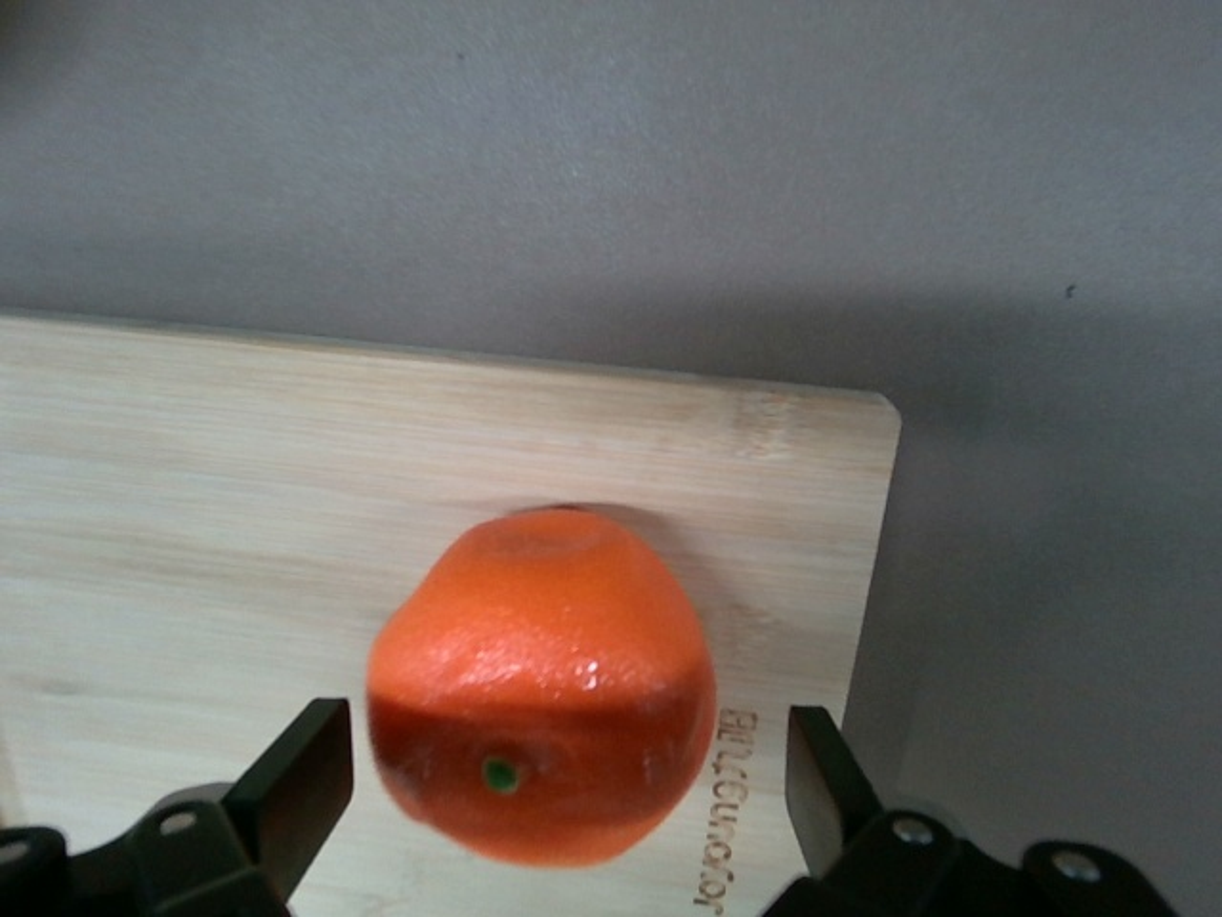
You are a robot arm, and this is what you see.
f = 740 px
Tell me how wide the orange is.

The orange has a width of 0.069 metres.

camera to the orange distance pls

The z-distance from the camera to the orange is 0.138 metres.

